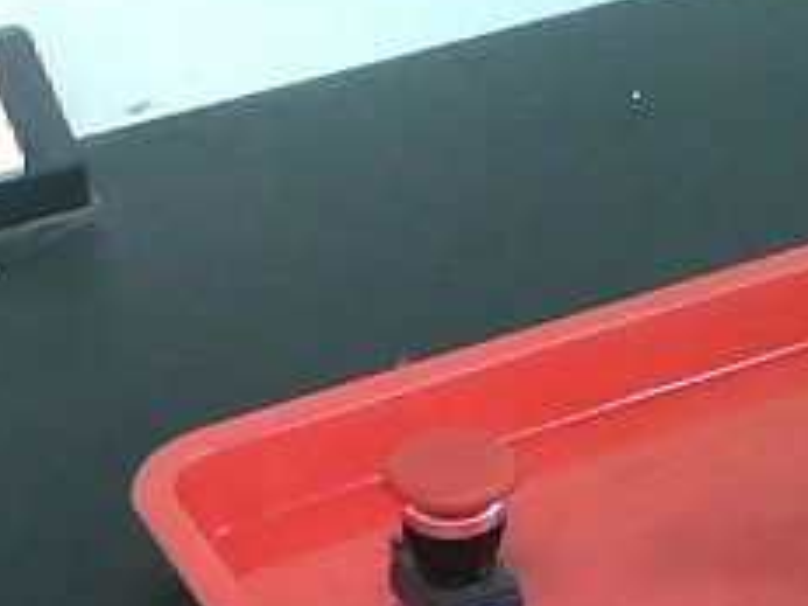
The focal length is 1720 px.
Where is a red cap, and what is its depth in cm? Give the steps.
Pixel: (452, 471)
Edges: (386, 476), (515, 476)
Size in the image = 515 − 386 = 129 px
True size ≈ 3.6 cm
Distance = focal length × true size / size in the image = 1720 × 3.6 / 129 = 48.0 cm
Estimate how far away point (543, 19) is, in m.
0.99
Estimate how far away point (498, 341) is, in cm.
63.5
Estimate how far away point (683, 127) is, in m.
0.85
